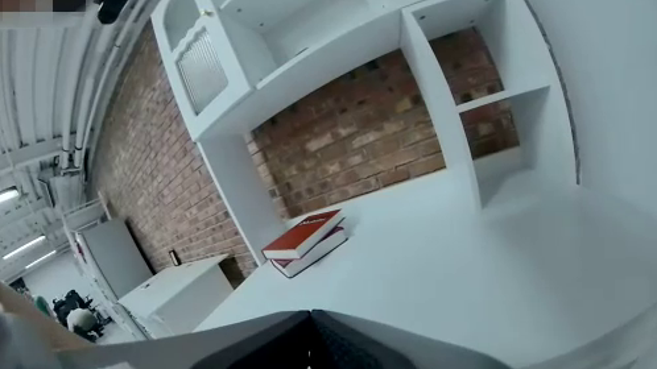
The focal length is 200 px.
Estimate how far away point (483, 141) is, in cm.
53.1
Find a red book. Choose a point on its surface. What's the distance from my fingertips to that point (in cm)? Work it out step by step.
Where the fingertips would meet: pixel (299, 305), depth ≈ 10.7 cm
Red book: pixel (310, 231), depth ≈ 57.3 cm
Forward = object depth − fingertip depth = 57.3 − 10.7 = 46.6 cm
Right of the fingertips ≈ 0.3 cm
Down from the fingertips ≈ 0.3 cm
Distance = √(forward² + right² + down²) = √(46.6² + 0.3² + 0.3²) = 46.6 cm
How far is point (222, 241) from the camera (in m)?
1.197
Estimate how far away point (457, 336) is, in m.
0.197
